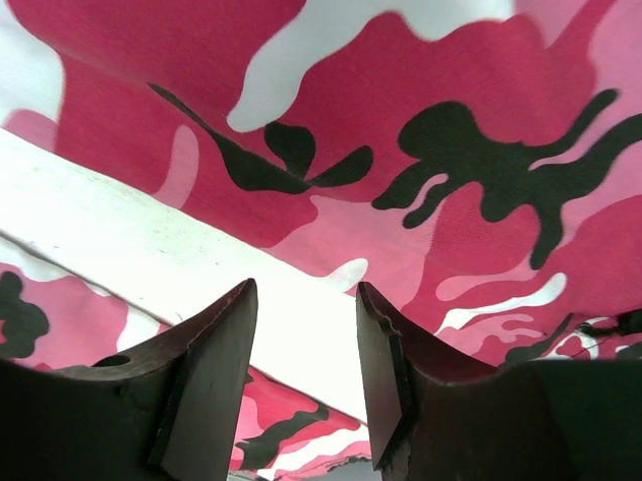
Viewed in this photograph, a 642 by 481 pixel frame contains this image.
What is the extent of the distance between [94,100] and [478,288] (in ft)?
0.714

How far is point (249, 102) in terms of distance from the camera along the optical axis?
0.160m

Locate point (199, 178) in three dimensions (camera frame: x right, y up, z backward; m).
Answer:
(-0.056, 0.029, -0.184)

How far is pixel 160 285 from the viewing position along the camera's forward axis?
0.765 feet

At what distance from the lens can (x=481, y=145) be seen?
17.4 cm

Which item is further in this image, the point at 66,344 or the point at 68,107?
the point at 66,344

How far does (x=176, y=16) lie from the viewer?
0.138 meters

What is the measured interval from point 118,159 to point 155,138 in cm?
2.1

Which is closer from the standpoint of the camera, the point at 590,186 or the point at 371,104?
the point at 371,104

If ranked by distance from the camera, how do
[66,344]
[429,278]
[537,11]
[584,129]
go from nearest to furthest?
[537,11], [584,129], [429,278], [66,344]

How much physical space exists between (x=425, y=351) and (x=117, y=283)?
0.205 metres

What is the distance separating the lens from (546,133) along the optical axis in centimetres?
17.0

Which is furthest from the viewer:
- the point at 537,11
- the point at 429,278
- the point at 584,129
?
the point at 429,278

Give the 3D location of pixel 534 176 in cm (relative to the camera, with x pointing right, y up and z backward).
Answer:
(10.0, 3.0, -18.4)

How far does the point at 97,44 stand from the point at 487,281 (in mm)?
221

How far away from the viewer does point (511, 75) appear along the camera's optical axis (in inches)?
6.05

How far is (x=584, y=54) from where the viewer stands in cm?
14.9

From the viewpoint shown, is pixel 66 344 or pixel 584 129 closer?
pixel 584 129

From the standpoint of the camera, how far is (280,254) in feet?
0.713

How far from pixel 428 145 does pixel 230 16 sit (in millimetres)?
93

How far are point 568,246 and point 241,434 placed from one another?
0.313 m

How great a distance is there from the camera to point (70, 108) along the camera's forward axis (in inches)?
6.34

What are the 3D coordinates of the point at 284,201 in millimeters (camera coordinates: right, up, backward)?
(-18, 19, -193)
